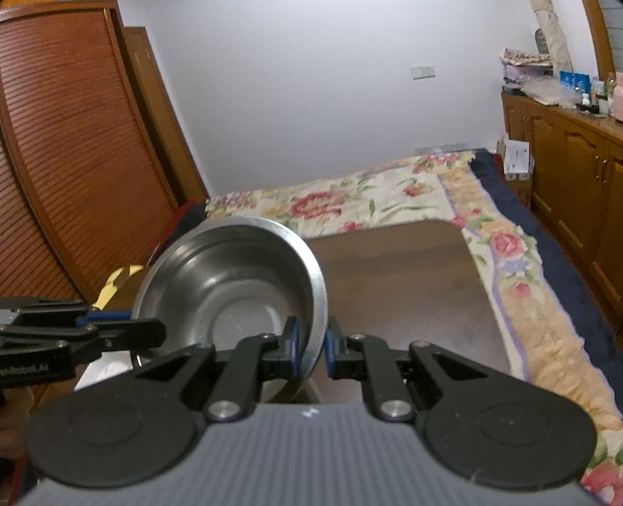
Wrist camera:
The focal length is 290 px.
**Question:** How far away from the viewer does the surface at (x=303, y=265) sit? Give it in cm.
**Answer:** Approximately 14.5 centimetres.

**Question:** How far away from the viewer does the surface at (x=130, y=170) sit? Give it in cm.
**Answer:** Approximately 113.3 centimetres.

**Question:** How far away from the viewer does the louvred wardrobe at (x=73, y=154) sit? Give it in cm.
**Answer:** Approximately 81.7 centimetres.

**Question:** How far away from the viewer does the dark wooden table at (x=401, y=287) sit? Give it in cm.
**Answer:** Approximately 32.1 centimetres.

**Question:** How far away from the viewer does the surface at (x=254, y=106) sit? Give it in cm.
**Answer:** Approximately 203.8 centimetres.

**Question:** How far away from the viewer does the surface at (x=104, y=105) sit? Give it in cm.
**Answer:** Approximately 94.2 centimetres.

